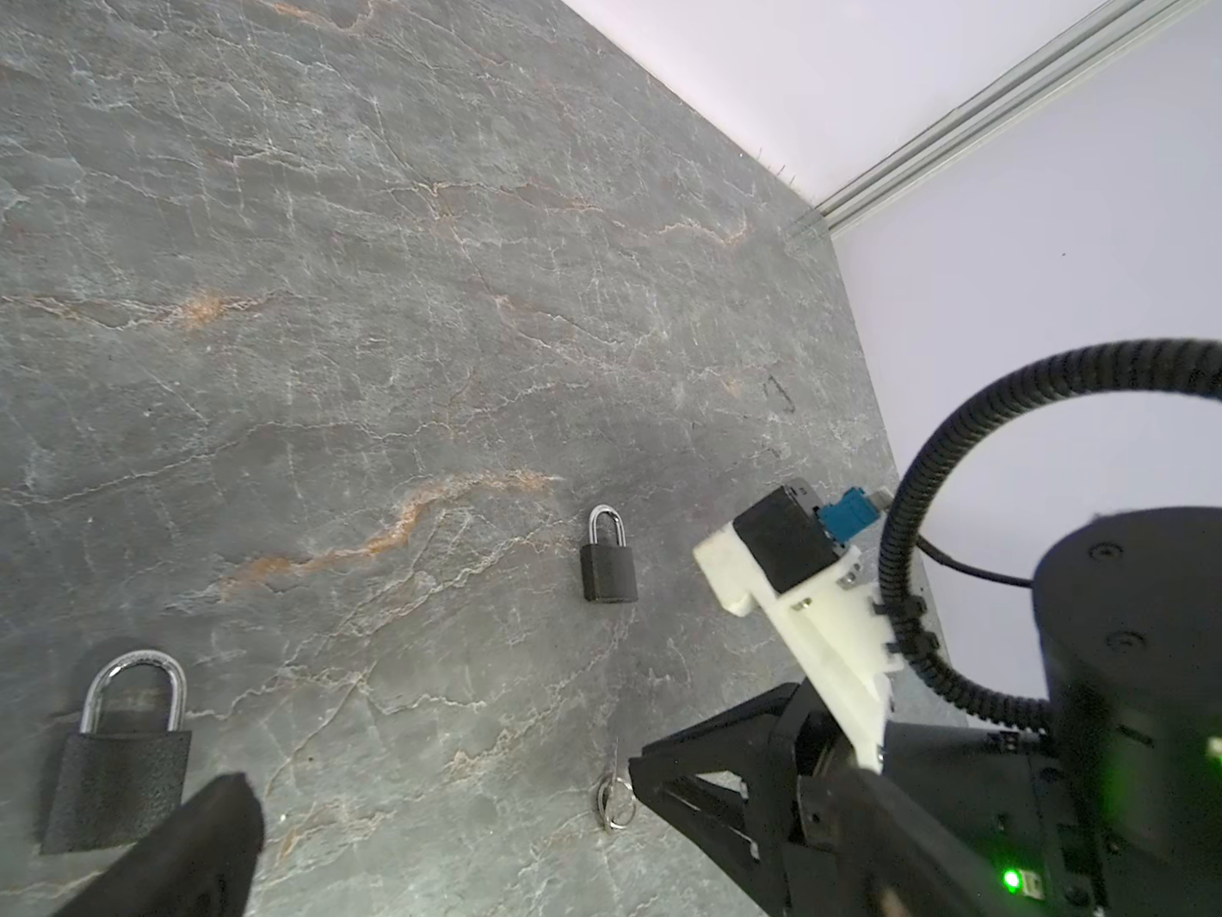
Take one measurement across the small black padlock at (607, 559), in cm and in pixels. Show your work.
Physical span ~ 5.6 cm
Endpoints: (602, 504), (611, 603)
Apparent span = sqrt((611 - 602)**2 + (603 - 504)**2) = 99 px
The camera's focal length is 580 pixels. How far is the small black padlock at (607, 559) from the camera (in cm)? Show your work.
Depth = focal length * physical span / apparent span = 580 * 5.6 / 99 = 32.8 cm
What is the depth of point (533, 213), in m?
0.380
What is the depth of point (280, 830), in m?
0.196
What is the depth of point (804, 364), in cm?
57.2
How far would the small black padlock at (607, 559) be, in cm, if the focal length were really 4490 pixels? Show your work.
Depth = focal length * physical span / apparent span = 4490 * 5.6 / 99 = 254.0 cm
